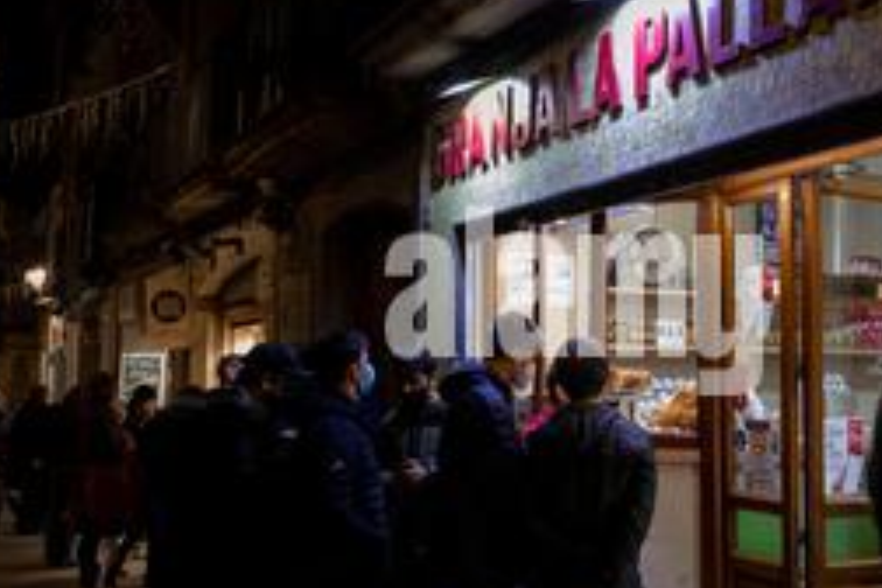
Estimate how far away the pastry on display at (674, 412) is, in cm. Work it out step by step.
Endpoints: (650, 423), (698, 423)
Physical span ≈ 28.7 cm
Apparent span = 698 - 650 = 48 px
Focal length ≈ 1140 px
Distance = focal length * physical span / apparent span = 1140 * 28.7 / 48 = 681.6 cm
